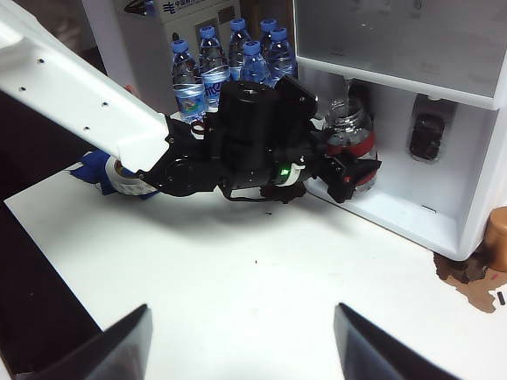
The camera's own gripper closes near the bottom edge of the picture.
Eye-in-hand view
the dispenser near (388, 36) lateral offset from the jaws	right by 15.0 cm
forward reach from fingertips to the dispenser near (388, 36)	36.1 cm
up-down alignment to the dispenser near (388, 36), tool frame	up by 2.1 cm
